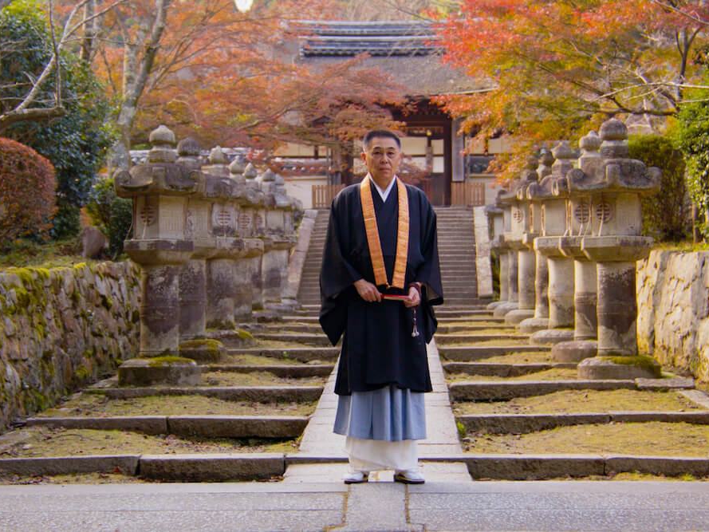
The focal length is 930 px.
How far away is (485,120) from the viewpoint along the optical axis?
54.1 ft

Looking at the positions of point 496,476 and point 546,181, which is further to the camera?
point 546,181

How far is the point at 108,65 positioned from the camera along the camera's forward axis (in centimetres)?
1961

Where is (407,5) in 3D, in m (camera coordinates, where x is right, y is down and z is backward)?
(2.19, -10.86, -38.82)

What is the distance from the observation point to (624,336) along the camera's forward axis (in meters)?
9.96

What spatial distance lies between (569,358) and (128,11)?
13.1 meters

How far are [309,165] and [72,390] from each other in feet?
65.5

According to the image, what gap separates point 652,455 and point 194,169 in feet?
19.2

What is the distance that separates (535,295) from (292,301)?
19.4 ft

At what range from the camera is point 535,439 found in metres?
7.53

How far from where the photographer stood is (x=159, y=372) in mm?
9630

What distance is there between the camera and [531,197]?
12.9 meters

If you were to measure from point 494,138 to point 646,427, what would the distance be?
75.1ft

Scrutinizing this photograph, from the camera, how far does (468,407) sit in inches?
355

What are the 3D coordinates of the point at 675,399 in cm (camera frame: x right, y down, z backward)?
(303, 127, -880)

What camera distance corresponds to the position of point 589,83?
13.7 meters

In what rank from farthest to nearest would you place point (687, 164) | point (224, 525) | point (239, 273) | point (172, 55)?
point (172, 55) > point (239, 273) > point (687, 164) > point (224, 525)

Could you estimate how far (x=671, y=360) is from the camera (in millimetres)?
11112

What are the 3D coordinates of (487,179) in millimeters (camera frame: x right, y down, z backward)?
(4337, -2830, -30334)

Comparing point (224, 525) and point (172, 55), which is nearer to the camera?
point (224, 525)

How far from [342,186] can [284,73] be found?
11.1 metres

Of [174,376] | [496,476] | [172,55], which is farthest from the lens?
[172,55]

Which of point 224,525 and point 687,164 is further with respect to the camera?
point 687,164
